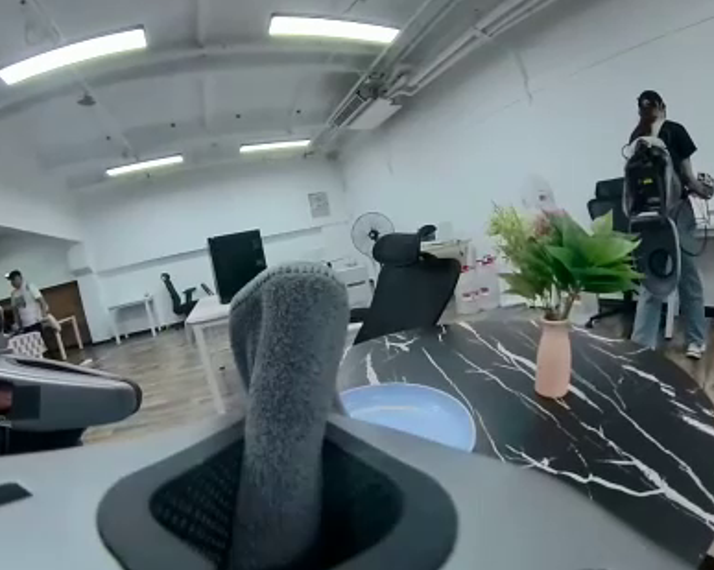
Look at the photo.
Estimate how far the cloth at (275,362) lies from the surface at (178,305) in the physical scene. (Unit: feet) 17.8 ft
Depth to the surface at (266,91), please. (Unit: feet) 10.8 ft
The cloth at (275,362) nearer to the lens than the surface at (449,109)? yep
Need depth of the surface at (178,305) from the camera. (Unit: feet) 14.5 ft
